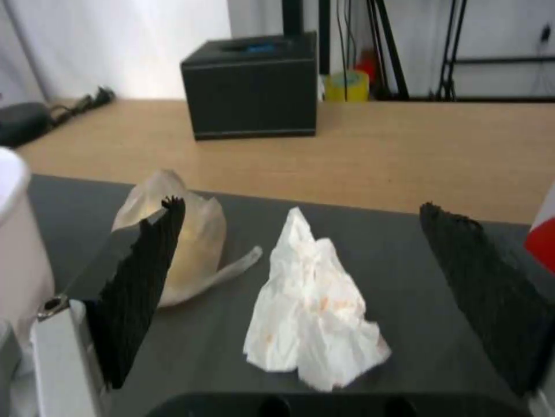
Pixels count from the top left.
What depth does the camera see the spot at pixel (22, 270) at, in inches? That's 8.1 in.
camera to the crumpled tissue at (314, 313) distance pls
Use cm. It's about 19.8 cm away.
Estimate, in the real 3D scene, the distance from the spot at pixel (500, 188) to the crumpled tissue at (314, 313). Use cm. Just about 25.9 cm.
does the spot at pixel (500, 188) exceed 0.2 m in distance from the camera Yes
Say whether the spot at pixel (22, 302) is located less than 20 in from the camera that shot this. Yes
